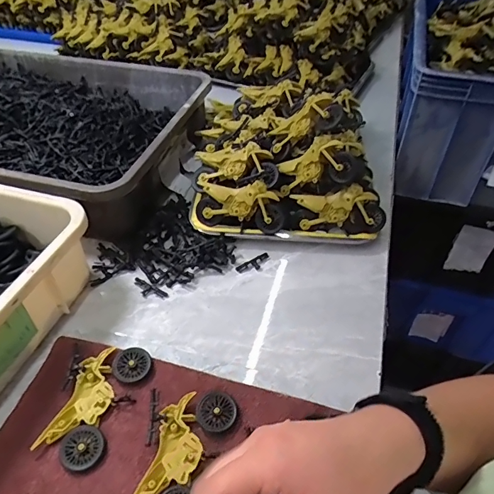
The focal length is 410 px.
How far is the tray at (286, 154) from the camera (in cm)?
61.5
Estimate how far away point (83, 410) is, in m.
0.385
